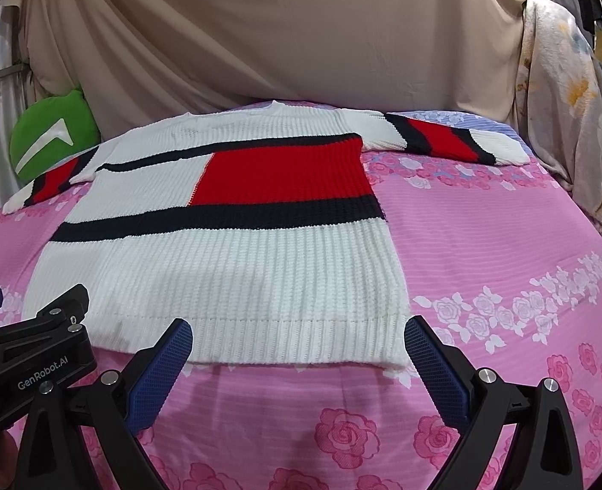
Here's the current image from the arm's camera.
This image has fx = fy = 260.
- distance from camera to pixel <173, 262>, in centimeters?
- 21.6 cm.
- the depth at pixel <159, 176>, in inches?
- 13.4 in.
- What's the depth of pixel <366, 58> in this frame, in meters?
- 0.484 m.
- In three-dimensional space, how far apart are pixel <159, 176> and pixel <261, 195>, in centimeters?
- 17.9 cm.
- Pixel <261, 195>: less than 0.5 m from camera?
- Yes.
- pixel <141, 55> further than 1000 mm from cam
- No.
